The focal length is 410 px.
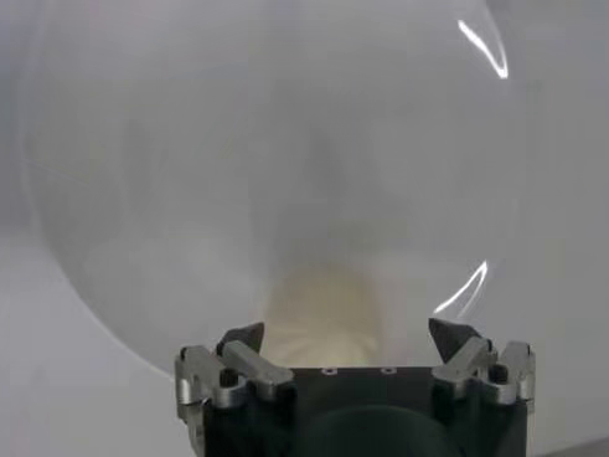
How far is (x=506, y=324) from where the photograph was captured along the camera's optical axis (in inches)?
13.17

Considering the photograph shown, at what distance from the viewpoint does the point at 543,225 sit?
0.33 metres

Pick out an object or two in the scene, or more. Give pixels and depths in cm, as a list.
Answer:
- baozi (328, 317): 28.7 cm

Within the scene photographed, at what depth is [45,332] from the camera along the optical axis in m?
0.25

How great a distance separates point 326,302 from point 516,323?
0.579ft

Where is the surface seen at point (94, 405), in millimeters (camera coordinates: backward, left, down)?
(-259, 130, 110)

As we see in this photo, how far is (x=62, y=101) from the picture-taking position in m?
0.22

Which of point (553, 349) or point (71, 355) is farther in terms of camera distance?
point (553, 349)

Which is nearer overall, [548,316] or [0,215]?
[0,215]

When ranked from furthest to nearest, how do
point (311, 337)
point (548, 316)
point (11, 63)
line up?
point (548, 316) → point (311, 337) → point (11, 63)

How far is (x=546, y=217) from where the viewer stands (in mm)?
332

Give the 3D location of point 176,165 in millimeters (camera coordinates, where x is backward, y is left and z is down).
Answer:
(-251, 76, -37)

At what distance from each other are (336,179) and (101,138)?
0.14m

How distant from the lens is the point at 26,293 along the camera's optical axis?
244 mm

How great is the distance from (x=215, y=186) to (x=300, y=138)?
63 millimetres

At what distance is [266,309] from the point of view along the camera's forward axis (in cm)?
27.6

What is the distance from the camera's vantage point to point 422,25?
0.889ft

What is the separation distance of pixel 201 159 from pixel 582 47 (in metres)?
0.32
